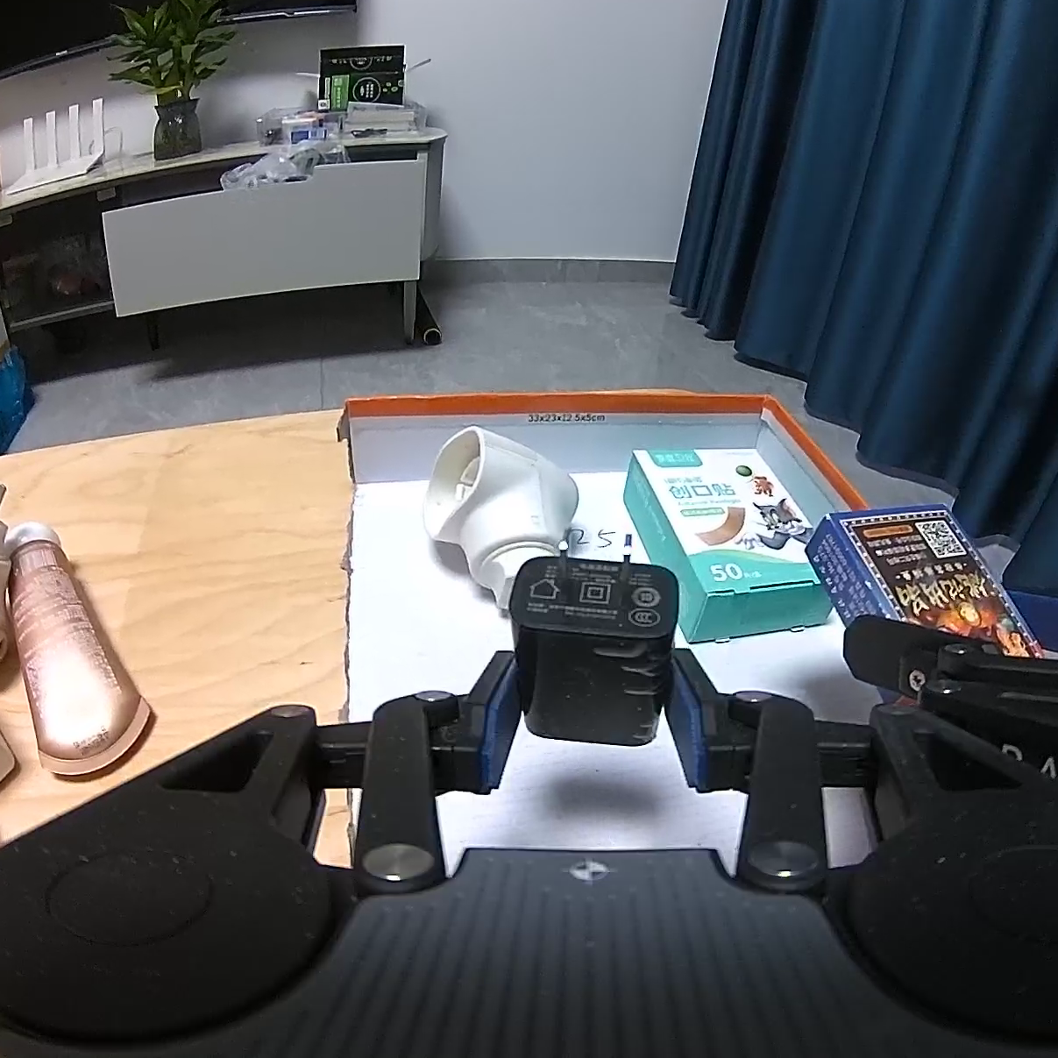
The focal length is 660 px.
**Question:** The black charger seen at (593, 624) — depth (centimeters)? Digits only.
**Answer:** 13.1

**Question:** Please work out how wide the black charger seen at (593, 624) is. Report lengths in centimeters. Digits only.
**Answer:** 3.2

